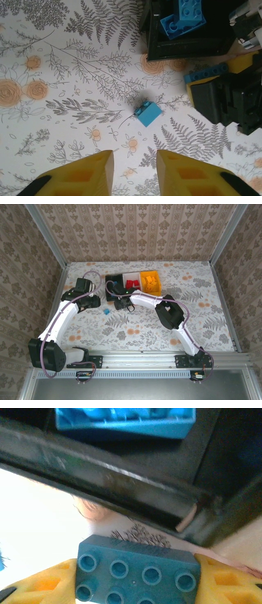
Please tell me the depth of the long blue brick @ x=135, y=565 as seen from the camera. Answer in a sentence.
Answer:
It's 78 millimetres away.
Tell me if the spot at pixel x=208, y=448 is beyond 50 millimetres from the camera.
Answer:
yes
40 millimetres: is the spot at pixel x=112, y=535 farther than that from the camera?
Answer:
yes
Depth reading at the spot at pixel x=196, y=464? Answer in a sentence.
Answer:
The spot at pixel x=196, y=464 sits about 92 millimetres away.
